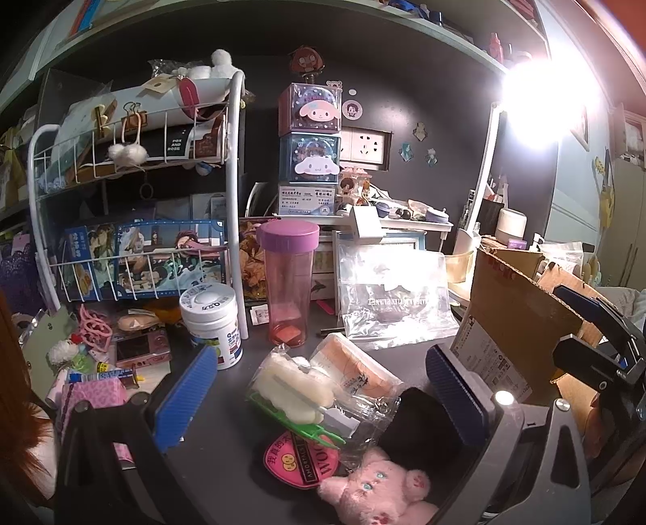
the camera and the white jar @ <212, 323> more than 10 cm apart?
yes
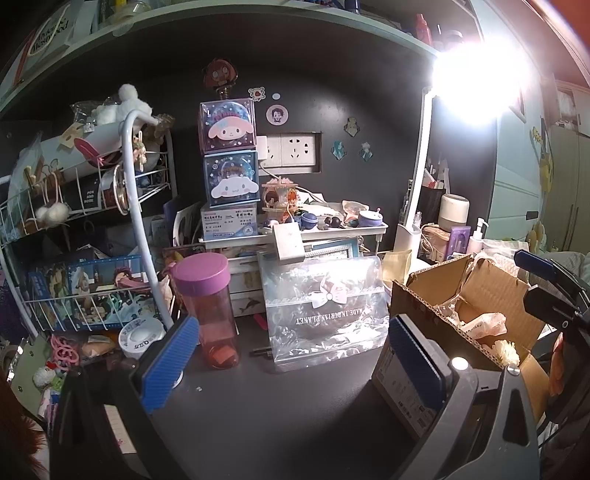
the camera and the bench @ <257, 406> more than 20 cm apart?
yes
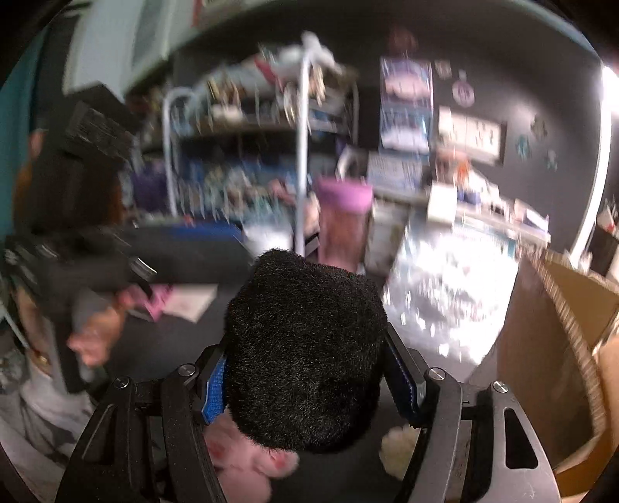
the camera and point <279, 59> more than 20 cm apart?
yes
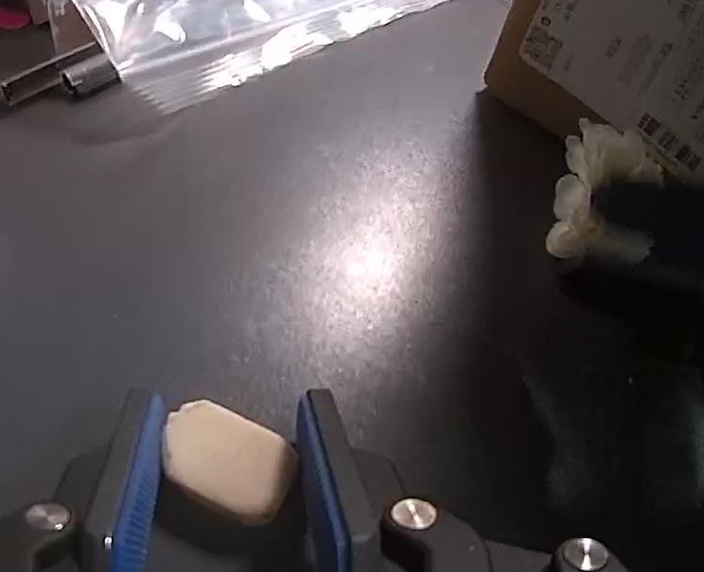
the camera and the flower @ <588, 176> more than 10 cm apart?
yes
